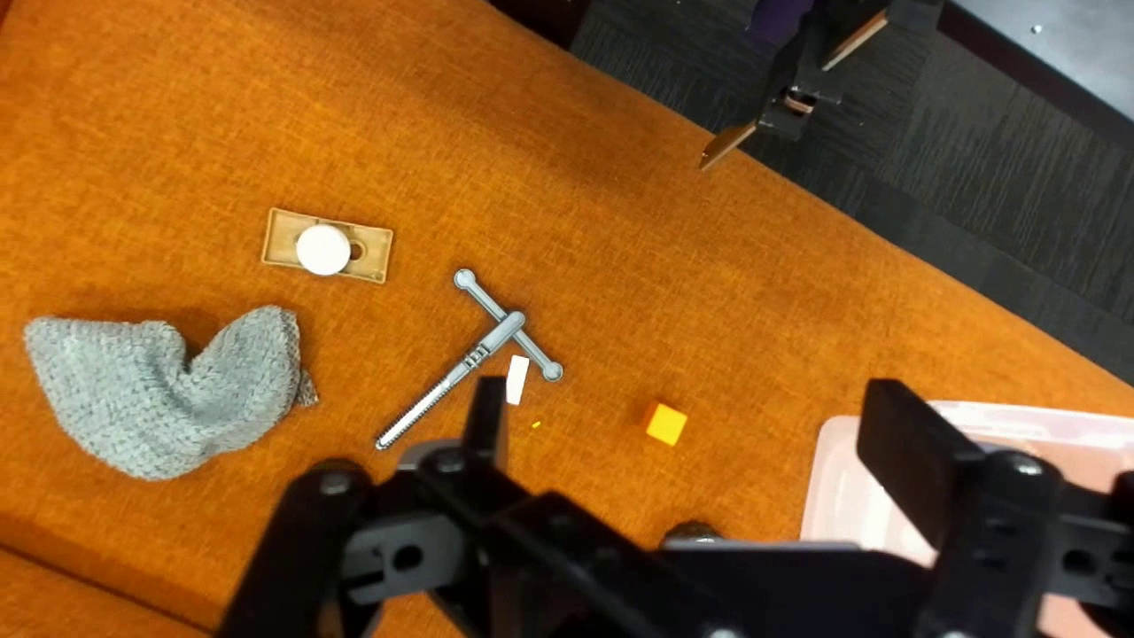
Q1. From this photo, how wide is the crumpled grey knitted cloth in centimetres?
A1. ~10.8 cm

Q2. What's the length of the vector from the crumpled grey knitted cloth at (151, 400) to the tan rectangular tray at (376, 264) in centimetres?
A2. ~18.1 cm

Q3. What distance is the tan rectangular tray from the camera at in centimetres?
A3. ~52.1 cm

